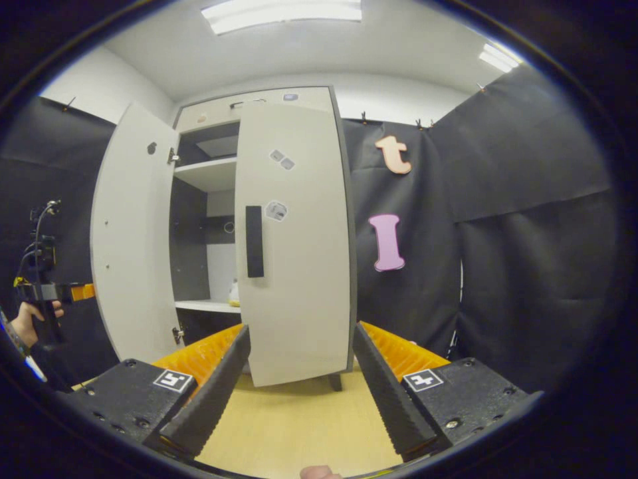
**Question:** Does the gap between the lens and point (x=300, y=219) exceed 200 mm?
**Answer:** Yes.

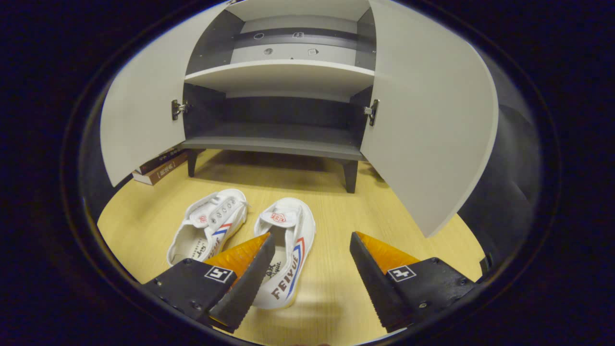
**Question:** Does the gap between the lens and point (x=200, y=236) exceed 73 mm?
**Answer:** Yes.

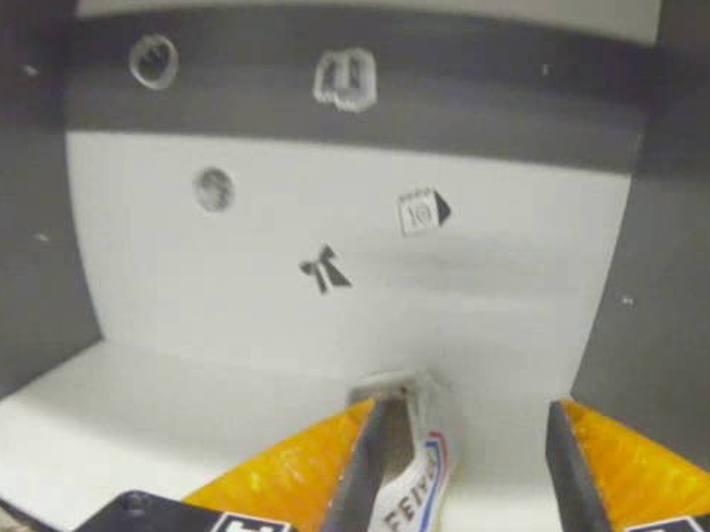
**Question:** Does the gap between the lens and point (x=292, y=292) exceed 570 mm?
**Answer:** No.

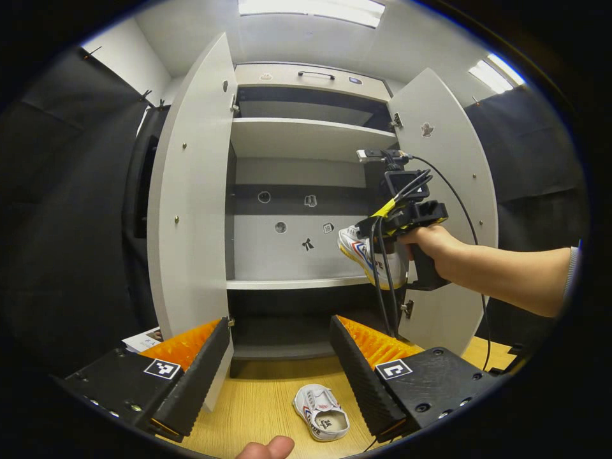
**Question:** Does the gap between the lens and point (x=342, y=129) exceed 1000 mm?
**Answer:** No.

